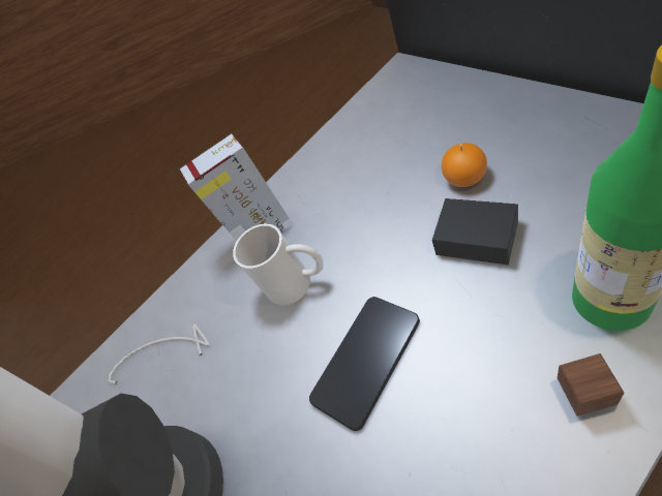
### Distance of the box seen at x=476, y=230 from camera < 100cm? True or false?
True

### How far are the cube seen at x=590, y=384 and the spot at x=117, y=364 from each other (centimeters)?
61cm

### How distant is the box seen at x=476, y=230 from the phone seen at x=364, y=363 (centimeters)?
21cm

### What's nearer the camera in this picture, the spot at x=117, y=364 or the phone seen at x=364, y=363?
The phone seen at x=364, y=363

### Depth-wise, how much farther is the spot at x=65, y=317 than the cube seen at x=590, y=384 (centimeters)?
167cm

